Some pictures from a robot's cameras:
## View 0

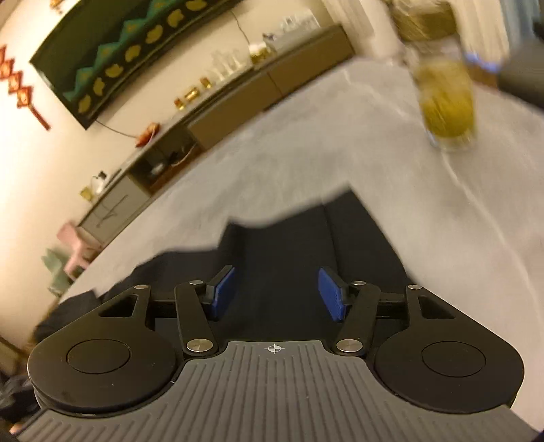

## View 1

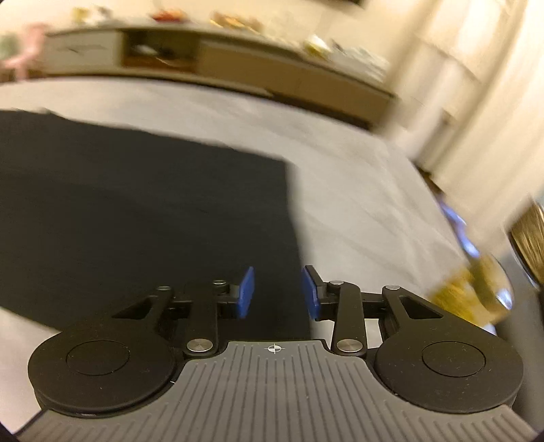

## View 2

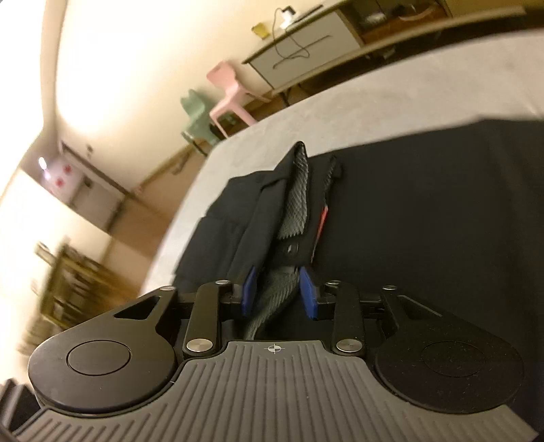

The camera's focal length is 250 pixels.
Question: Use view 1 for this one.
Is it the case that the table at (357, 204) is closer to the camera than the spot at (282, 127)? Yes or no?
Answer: Yes.

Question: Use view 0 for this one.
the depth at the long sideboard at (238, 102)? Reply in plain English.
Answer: 137.1 cm or so.

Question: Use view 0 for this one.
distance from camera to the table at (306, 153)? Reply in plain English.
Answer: Depth: 35.8 cm.

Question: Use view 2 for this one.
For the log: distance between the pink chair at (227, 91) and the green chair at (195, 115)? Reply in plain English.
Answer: It comes to 43.3 cm.

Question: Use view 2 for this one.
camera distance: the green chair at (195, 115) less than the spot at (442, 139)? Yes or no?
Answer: No.

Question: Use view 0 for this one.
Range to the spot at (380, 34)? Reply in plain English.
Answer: 126.3 cm.

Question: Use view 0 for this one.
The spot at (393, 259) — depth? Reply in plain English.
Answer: The depth is 19.0 cm.

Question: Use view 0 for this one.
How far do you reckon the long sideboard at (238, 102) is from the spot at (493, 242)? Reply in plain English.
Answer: Roughly 148.4 cm.

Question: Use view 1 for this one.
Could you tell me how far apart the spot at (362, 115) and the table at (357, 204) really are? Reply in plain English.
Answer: roughly 136.9 cm

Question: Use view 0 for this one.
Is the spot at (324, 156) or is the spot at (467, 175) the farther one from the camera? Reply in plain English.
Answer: The spot at (324, 156), it's more distant.

